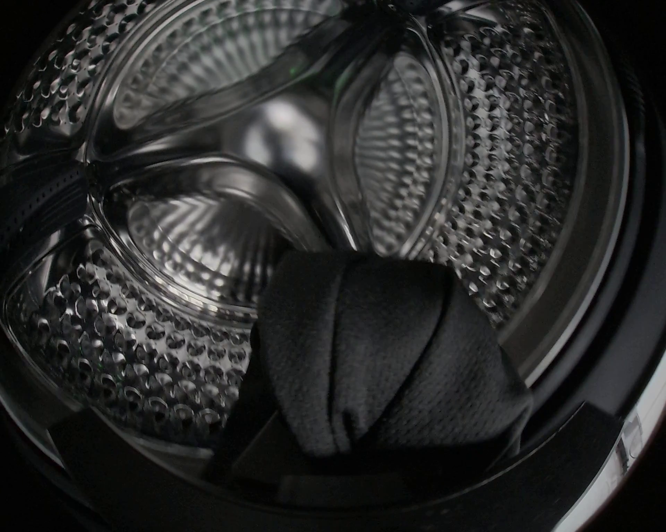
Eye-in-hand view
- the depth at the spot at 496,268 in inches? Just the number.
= 6.7
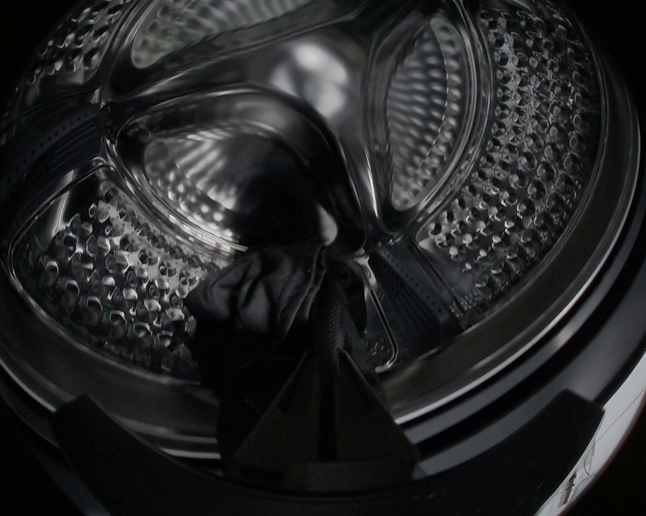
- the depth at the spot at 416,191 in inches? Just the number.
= 9.5
